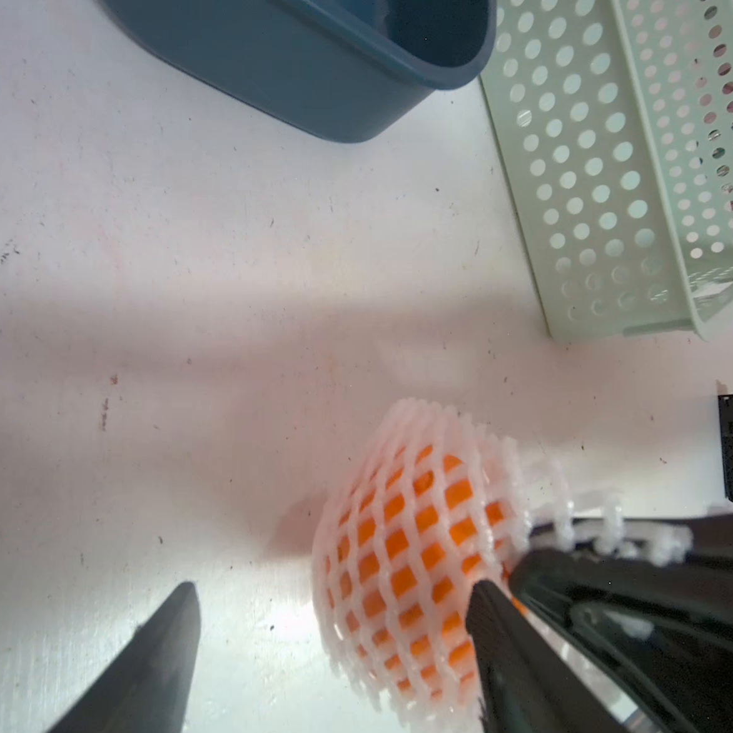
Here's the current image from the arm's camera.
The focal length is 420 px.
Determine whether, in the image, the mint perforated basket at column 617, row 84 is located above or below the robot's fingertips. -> Above
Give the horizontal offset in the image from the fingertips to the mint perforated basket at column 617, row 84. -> Right by 5.6 inches
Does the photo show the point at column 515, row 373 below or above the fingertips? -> Above
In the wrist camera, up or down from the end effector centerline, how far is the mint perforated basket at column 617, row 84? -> Up by 4.4 inches
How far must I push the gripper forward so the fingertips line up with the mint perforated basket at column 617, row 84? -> 7.3 inches
